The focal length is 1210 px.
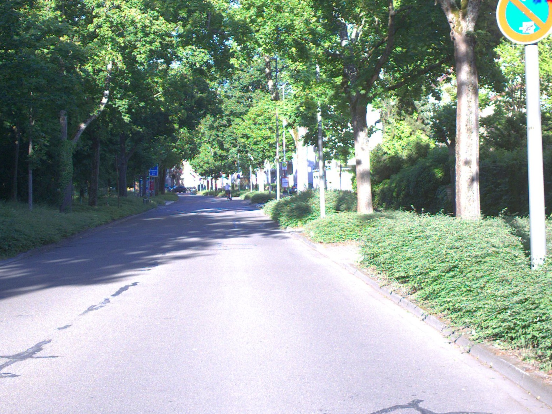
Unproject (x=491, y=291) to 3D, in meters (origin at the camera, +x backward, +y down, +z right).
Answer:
(-12.18, 0.84, 2.15)

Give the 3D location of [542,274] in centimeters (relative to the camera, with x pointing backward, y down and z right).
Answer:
(-1120, 62, 245)

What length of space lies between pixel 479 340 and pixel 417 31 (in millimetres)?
18809

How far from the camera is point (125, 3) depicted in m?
51.8

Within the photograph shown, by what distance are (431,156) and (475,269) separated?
116 ft

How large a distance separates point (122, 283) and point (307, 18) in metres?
14.4

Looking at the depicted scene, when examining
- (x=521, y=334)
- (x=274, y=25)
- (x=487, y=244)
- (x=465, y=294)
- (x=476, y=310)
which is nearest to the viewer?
(x=521, y=334)

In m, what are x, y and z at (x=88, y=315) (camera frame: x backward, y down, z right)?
(-14.19, 1.27, -2.20)

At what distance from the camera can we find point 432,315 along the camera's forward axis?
44.3 feet

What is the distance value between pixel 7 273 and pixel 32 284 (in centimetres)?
338

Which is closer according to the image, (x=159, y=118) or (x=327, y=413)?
(x=327, y=413)

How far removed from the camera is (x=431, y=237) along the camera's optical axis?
55.2 ft

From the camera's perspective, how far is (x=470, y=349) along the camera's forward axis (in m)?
11.3

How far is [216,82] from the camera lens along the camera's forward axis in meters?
77.6

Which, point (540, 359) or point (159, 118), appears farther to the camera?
point (159, 118)

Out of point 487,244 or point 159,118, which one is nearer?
point 487,244

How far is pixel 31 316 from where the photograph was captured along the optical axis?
1431 cm

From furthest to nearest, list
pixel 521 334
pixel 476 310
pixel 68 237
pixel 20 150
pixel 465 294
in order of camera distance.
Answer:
1. pixel 20 150
2. pixel 68 237
3. pixel 465 294
4. pixel 476 310
5. pixel 521 334

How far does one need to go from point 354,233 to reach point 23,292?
12792mm

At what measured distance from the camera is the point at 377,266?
66.9ft

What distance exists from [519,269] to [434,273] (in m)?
2.72

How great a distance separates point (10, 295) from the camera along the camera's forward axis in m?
17.8

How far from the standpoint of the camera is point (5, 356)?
434 inches
